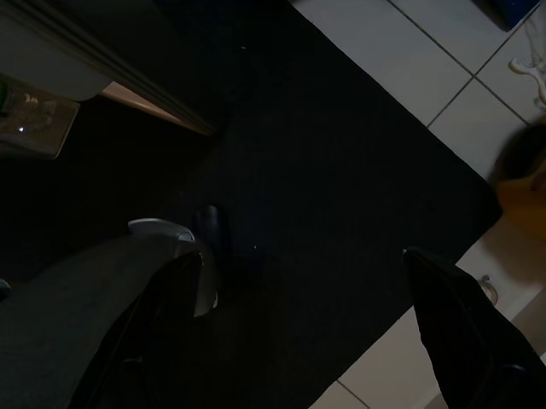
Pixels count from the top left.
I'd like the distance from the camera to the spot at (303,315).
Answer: Approx. 682 millimeters
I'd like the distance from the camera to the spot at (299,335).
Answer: Approx. 684 millimeters
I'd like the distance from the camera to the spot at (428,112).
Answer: Approx. 667 millimeters
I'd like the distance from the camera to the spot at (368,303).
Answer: Approx. 676 millimeters
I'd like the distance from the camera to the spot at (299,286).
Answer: Approx. 680 millimeters
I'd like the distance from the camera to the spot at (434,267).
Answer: Approx. 94 millimeters
